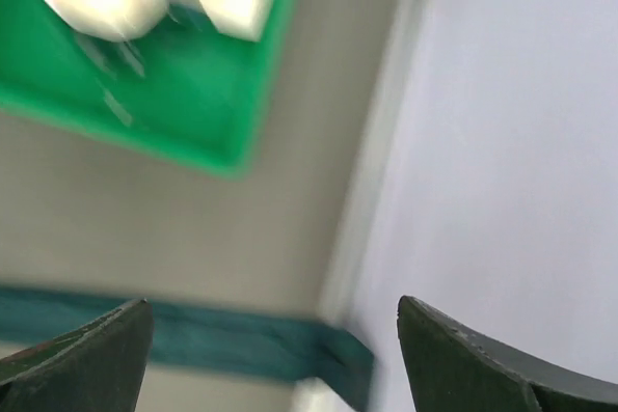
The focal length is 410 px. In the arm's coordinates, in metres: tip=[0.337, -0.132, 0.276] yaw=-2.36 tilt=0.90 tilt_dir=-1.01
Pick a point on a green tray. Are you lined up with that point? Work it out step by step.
Green tray: pixel (192, 111)
Going straight down, the gripper lands at: (206, 271)
Error right in the picture ≈ -0.015 m
Error up in the picture ≈ 0.156 m
Picture right, in the arm's axes = (cos(yaw), sin(yaw)) = (cos(-2.36), sin(-2.36)) = (-0.710, -0.704)
Picture up, in the arm's axes = (-sin(yaw), cos(yaw)) = (0.704, -0.710)
Move = error right * picture right + error up * picture up = -0.015 * (-0.710, -0.704) + 0.156 * (0.704, -0.710) = (0.120, -0.100) m
Goal = tip + move = (0.337, -0.132) + (0.120, -0.100) = (0.457, -0.232) m
Distance to move = sqrt(0.120^2 + (-0.100)^2) = 0.156 m
Lined up (within 0.02 m)? 0.156 >= 0.02, so no
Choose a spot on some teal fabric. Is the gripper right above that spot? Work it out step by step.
Teal fabric: pixel (287, 350)
Going straight down, the gripper lands at: (206, 271)
Error right in the picture ≈ 0.085 m
Error up in the picture ≈ -0.083 m
Picture right, in the arm's axes = (cos(yaw), sin(yaw)) = (cos(-2.36), sin(-2.36)) = (-0.710, -0.704)
Picture up, in the arm's axes = (-sin(yaw), cos(yaw)) = (0.704, -0.710)
Move = error right * picture right + error up * picture up = 0.085 * (-0.710, -0.704) + (-0.083) * (0.704, -0.710) = (-0.119, -0.001) m
Goal = tip + move = (0.337, -0.132) + (-0.119, -0.001) = (0.218, -0.133) m
Distance to move = sqrt((-0.119)^2 + (-0.001)^2) = 0.119 m
Lined up (within 0.02 m)? 0.119 >= 0.02, so no
